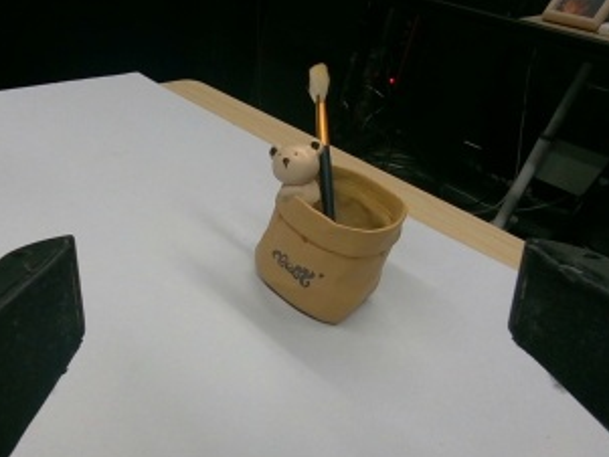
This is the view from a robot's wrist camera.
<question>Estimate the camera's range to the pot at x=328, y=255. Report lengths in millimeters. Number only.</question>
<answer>254</answer>
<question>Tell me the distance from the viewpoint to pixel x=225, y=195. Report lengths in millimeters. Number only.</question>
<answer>388</answer>
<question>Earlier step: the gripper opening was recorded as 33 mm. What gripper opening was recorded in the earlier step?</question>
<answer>33 mm</answer>
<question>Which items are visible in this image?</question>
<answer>Tan pot, bear figure, brush, white surface, gripper fingers</answer>
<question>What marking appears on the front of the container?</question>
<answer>Dark, cursive-style lettering</answer>
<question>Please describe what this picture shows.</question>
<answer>A tan pot decorated with a small bear figure holds a brush on a white surface, with two dark gripper fingers visible at the sides of the view.</answer>
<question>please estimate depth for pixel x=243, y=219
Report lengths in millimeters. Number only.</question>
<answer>362</answer>
